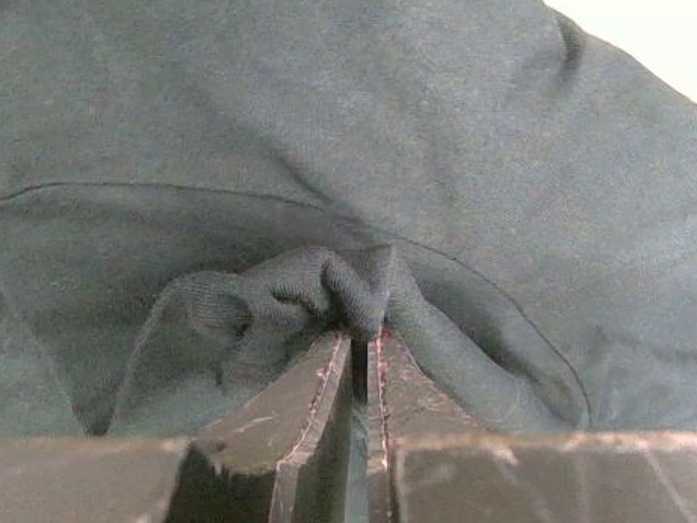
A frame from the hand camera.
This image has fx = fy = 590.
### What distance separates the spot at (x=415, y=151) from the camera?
160 millimeters or so.

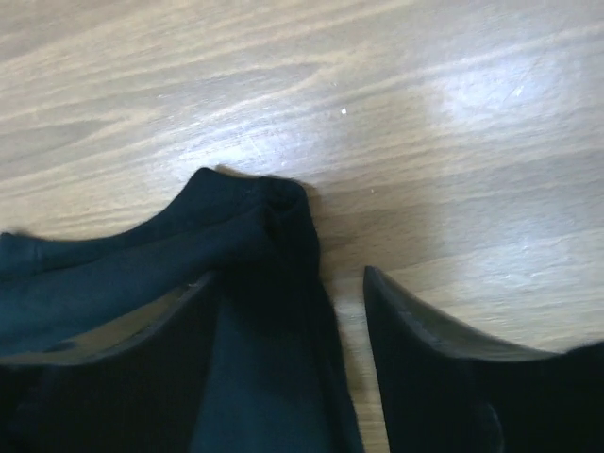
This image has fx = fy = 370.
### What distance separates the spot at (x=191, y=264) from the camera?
168 millimeters or so.

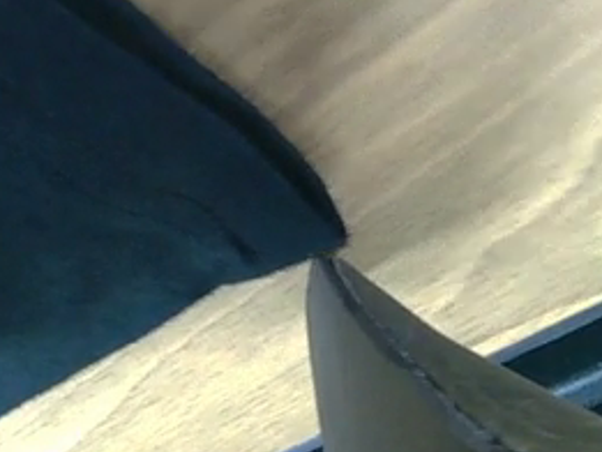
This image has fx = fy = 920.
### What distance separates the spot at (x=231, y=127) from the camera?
126 millimeters or so.

